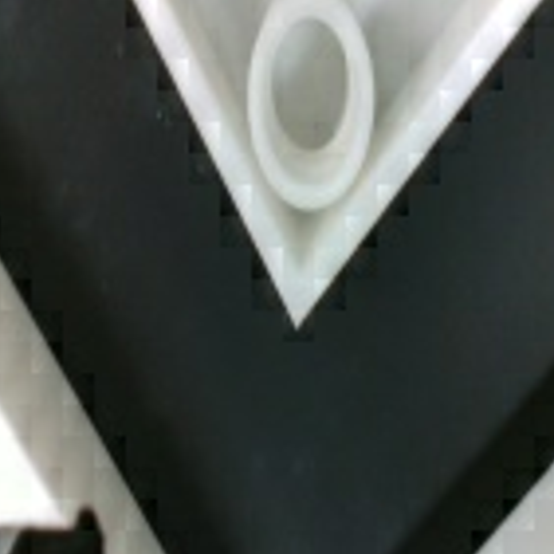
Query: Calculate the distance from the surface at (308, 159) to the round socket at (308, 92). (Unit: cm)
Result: It's about 1.2 cm.
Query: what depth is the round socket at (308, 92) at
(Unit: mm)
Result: About 186 mm from the camera.
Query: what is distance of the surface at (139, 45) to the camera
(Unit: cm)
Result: Roughly 18.7 cm.
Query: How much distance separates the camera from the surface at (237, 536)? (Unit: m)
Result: 0.218 m from the camera.
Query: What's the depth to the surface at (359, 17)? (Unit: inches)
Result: It's about 7.2 in away.
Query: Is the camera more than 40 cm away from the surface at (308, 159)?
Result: nope
